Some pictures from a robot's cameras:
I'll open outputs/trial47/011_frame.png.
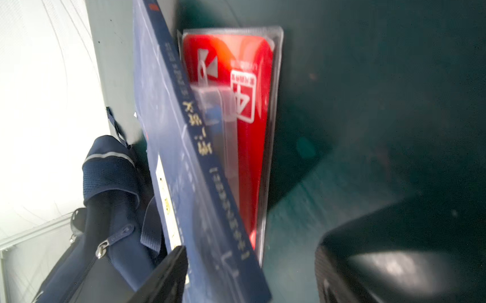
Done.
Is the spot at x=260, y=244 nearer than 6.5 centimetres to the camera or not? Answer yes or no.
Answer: No.
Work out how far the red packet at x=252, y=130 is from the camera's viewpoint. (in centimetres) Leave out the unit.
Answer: 10.3
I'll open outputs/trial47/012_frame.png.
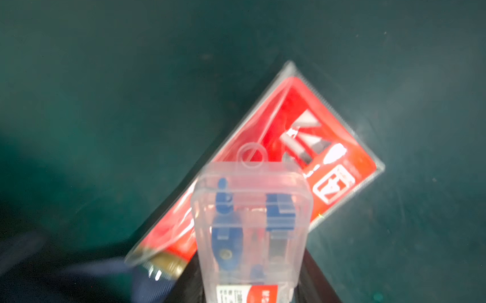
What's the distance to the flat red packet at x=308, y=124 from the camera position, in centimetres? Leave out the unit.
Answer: 11.5
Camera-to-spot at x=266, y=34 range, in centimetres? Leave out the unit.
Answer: 10.1
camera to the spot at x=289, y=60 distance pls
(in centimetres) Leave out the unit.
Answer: 10.5
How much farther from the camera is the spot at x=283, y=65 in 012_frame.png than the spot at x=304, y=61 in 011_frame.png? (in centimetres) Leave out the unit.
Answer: 2.8
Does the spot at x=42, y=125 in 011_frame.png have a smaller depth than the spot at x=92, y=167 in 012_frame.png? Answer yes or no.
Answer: No.
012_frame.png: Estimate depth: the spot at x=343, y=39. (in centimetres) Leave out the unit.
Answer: 10.0
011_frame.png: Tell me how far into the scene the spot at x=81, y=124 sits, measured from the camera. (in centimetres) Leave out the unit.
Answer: 56.5
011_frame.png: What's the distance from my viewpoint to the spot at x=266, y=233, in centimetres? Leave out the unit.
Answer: 12.7
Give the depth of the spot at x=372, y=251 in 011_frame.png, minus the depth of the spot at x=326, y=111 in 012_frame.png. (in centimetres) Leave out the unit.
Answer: -3.6
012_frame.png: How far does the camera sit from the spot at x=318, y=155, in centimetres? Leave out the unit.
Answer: 12.2
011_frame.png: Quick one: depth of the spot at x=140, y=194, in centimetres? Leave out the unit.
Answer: 32.7
